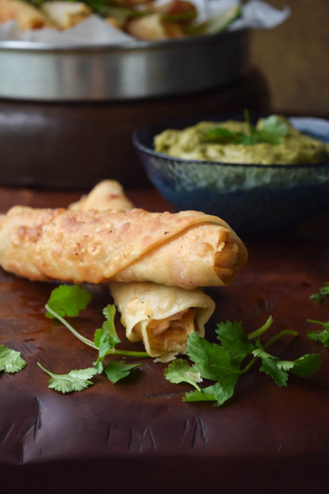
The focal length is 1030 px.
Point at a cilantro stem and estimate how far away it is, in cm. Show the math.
Location: (90, 341)
Opposite edges: (44, 307), (149, 356)
Size in the image = √((149 − 44)² + (356 − 307)²) = 116 px
Real size ≈ 4.7 cm
Distance = focal length × real size ÷ size in the image = 1030 × 4.7 ÷ 116 = 41.7 cm
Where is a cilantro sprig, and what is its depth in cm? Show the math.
Location: (232, 362)
Opposite edges: (164, 371), (318, 354)
Size in the image = √((318 − 164)² + (371 − 354)²) = 155 px
Real size ≈ 6.0 cm
Distance = focal length × real size ÷ size in the image = 1030 × 6.0 ÷ 155 = 39.9 cm
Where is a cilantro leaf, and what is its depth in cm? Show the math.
Location: (253, 134)
Opposite edges: (203, 137), (287, 128)
Size in the image = √((287 − 203)² + (137 − 128)²) = 84 px
Real size ≈ 4.3 cm
Distance = focal length × real size ÷ size in the image = 1030 × 4.3 ÷ 84 = 52.7 cm
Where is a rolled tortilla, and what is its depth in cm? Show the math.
Location: (152, 299)
Opposite edges: (92, 189), (183, 352)
Size in the image = √((183 − 92)² + (352 − 189)²) = 187 px
Real size ≈ 7.6 cm
Distance = focal length × real size ÷ size in the image = 1030 × 7.6 ÷ 187 = 41.9 cm
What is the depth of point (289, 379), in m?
0.403
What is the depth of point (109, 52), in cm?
58.9
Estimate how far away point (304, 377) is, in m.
0.401
